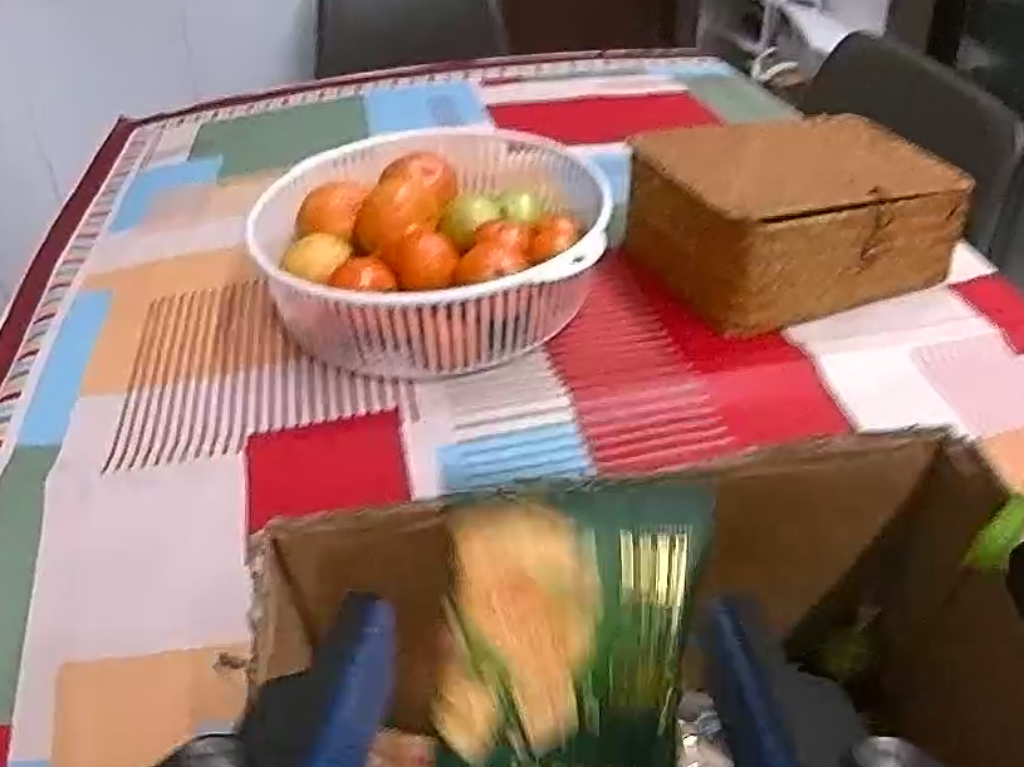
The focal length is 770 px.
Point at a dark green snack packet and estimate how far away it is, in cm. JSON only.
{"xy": [567, 611], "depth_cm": 11.7}
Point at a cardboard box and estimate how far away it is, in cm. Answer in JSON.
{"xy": [832, 526], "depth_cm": 25.9}
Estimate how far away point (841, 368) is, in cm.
50.0
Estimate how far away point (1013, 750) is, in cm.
21.4
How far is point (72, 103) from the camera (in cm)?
153.6
